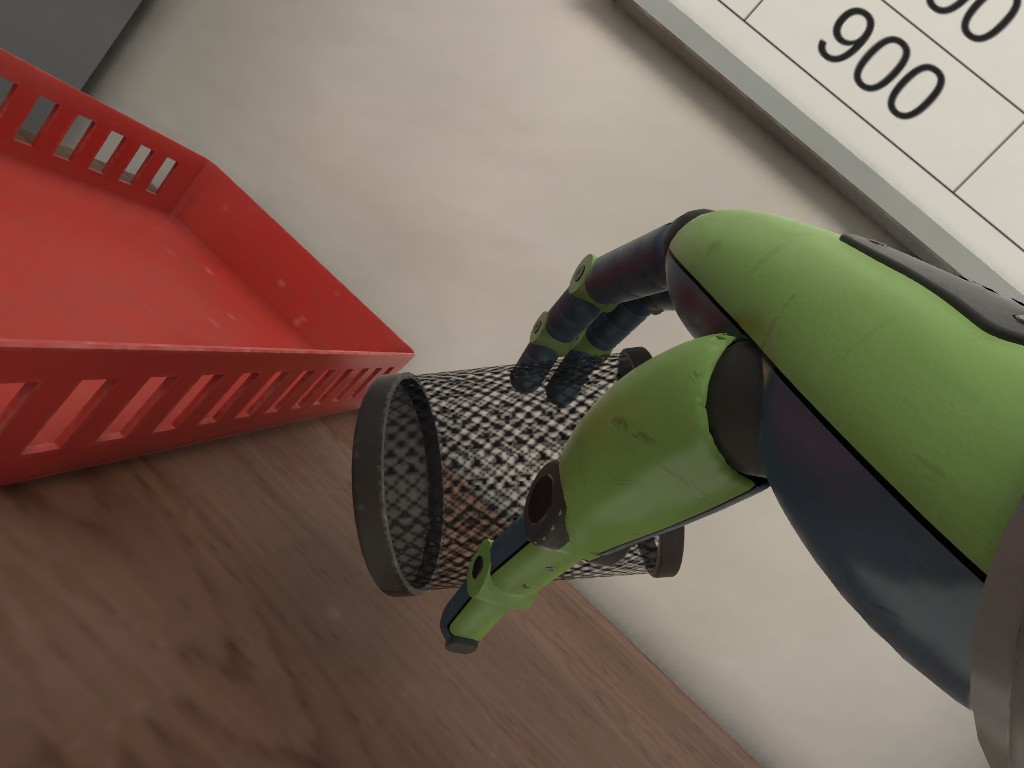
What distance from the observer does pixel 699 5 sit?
1.358 feet

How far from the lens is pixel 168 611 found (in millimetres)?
169

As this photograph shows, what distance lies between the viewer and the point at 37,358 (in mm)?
132

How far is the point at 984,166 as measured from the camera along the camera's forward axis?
391 mm

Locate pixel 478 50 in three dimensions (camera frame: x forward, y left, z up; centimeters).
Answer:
(45.3, 3.0, 30.2)

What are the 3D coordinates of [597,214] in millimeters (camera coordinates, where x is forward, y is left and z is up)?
(446, -76, 151)

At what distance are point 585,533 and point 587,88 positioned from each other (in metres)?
0.447

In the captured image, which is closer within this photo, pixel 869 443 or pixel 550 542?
pixel 869 443

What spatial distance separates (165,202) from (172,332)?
0.678ft

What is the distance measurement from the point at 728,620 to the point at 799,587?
0.221 feet

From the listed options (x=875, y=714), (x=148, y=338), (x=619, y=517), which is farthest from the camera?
(x=875, y=714)

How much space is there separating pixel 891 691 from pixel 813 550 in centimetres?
52.7

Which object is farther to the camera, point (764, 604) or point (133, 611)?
point (764, 604)

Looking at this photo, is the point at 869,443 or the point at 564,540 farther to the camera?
the point at 564,540

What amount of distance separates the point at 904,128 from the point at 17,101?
618 millimetres

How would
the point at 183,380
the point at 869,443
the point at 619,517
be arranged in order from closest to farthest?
the point at 869,443 < the point at 619,517 < the point at 183,380

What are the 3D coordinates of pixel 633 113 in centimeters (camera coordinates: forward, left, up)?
(43.7, -10.6, 23.6)

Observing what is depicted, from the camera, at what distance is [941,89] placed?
0.392 m

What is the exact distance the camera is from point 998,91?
1.270ft

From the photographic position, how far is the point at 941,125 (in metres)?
0.394

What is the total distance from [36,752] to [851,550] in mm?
178

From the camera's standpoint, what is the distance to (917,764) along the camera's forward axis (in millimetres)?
431

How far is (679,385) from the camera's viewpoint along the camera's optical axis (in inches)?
3.17
